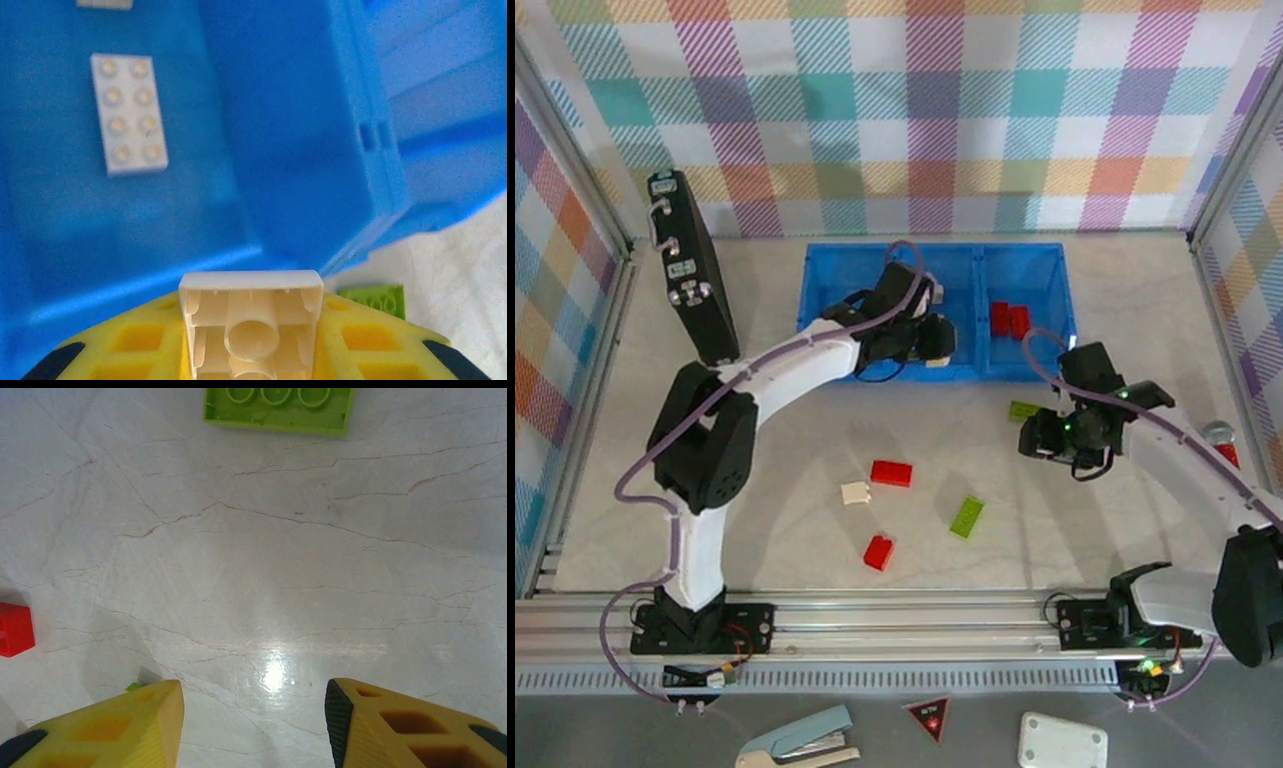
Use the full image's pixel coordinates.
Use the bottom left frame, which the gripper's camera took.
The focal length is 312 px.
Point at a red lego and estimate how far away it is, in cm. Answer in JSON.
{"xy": [14, 629], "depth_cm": 21.5}
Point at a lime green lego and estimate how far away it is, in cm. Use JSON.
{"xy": [276, 408], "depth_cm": 13.5}
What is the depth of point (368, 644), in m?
0.156
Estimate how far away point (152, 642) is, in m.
0.197
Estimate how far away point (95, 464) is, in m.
0.179
